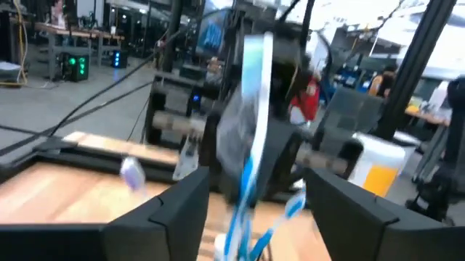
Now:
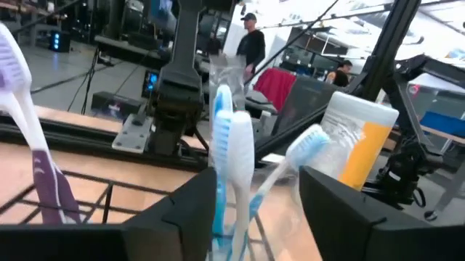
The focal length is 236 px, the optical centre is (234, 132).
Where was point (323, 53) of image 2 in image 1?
[372, 53]
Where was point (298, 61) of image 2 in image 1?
[344, 65]
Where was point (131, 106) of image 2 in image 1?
hidden
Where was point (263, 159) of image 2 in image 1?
[292, 185]
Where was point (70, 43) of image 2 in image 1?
[128, 59]
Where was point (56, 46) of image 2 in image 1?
[116, 64]
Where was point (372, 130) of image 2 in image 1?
[379, 172]
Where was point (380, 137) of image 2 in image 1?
[388, 178]
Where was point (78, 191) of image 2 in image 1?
hidden
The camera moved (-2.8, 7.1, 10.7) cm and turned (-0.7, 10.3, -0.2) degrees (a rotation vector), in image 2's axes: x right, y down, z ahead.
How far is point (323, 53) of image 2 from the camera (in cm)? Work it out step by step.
In image 1: (372, 53)
Lens distortion: small
With the camera's turn undone = (372, 53) rotated by (0.7, -10.3, 0.2) degrees = (321, 57)
Parallax in y = 57 - 53 = 4 px, too small to triangulate
Estimated depth ≈ 467.1 cm
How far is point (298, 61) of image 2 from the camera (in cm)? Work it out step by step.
In image 1: (344, 65)
Lens distortion: small
With the camera's turn undone = (344, 65) rotated by (0.7, -10.3, 0.2) degrees = (296, 67)
Parallax in y = 67 - 61 = 6 px, too small to triangulate
Estimated depth ≈ 472.6 cm
